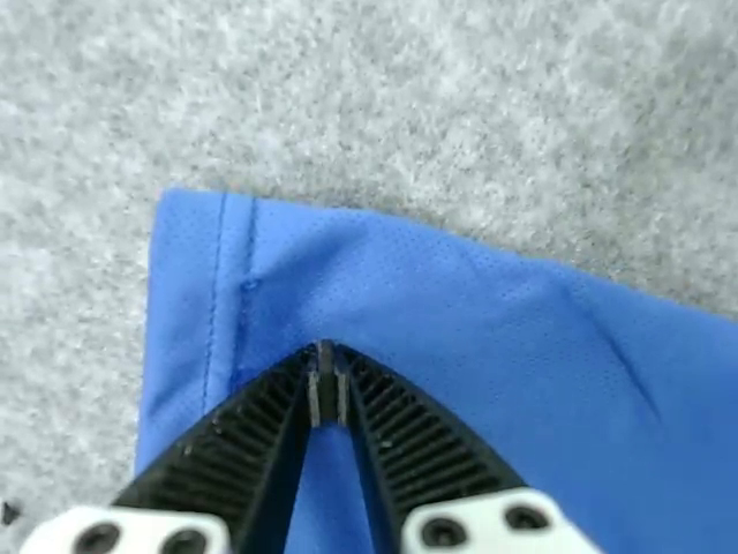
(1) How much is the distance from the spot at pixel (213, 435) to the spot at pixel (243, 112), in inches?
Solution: about 2.5 in
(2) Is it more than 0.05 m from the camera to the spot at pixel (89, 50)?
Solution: yes
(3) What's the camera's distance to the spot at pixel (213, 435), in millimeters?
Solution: about 89 mm
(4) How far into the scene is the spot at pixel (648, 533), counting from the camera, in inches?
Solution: about 4.9 in
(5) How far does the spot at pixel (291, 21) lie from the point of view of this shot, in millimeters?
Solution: about 106 mm
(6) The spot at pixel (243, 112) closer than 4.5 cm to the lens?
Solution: no
